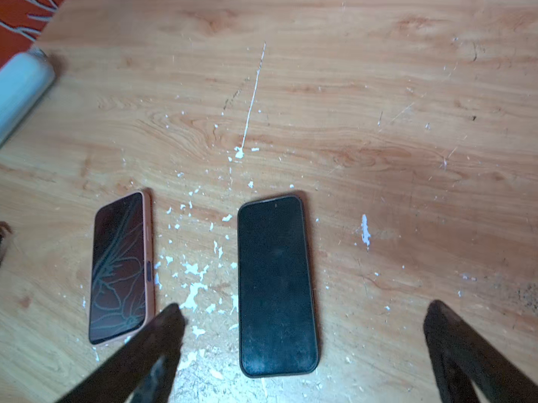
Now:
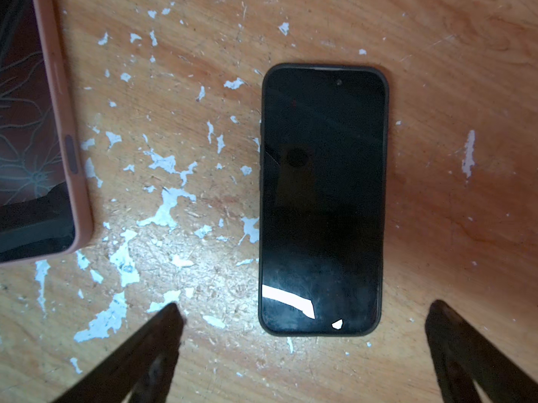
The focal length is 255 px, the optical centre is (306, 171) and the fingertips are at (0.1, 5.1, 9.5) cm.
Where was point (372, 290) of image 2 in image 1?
[311, 335]
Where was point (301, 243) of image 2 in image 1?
[263, 306]
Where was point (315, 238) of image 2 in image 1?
[271, 301]
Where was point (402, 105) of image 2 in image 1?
[318, 209]
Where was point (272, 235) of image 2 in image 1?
[246, 303]
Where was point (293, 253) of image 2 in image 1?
[258, 314]
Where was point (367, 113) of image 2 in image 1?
[293, 219]
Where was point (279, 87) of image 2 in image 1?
[245, 215]
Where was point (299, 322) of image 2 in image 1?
[265, 365]
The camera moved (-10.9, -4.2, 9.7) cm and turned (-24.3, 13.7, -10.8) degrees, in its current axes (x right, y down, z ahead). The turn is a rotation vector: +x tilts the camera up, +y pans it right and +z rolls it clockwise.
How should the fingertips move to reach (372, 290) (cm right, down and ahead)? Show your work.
Same point in image 1: (311, 335)
Lens distortion: small
Corrected for the turn = (311, 335) rotated by (24.3, -13.7, 10.8) degrees = (235, 205)
Shift in x = 235 − 372 = -137 px
Pixels from centre = 235 − 306 = -71 px
Depth = (focal length × move right − pixels from centre × move ahead) ÷ shift = (255 × (-10.9) − (-71) × 9.7) ÷ (-137) = (-2779.5 − (-688.7)) ÷ (-137) = -2090.8 ÷ (-137) = 15.3 cm
Right of the camera ≈ 4.0 cm
Down from the camera ≈ 6.7 cm
Offset = (right, down, depth) − fingertips = (4.0, 6.7, 15.3) − (0.1, 5.1, 9.5) = (3.9, 1.6, 5.8) cm
Between the fingers? no
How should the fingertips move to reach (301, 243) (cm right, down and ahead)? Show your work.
Same point in image 1: (263, 306)
Lens distortion: small
Corrected for the turn = (263, 306) rotated by (24.3, -13.7, 10.8) degrees = (191, 177)
Shift in x = 191 − 301 = -110 px
Pixels from centre = 191 − 306 = -115 px
Depth = (focal length × move right − pixels from centre × move ahead) ÷ shift = (255 × (-10.9) − (-115) × 9.7) ÷ (-110) = (-2779.5 − (-1115.5)) ÷ (-110) = -1664 ÷ (-110) = 15.1 cm
Right of the camera ≈ -0.3 cm
Down from the camera ≈ 4.0 cm
Offset = (right, down, depth) − fingertips = (-0.3, 4.0, 15.1) − (0.1, 5.1, 9.5) = (-0.4, -1.1, 5.6) cm
Between the fingers? no
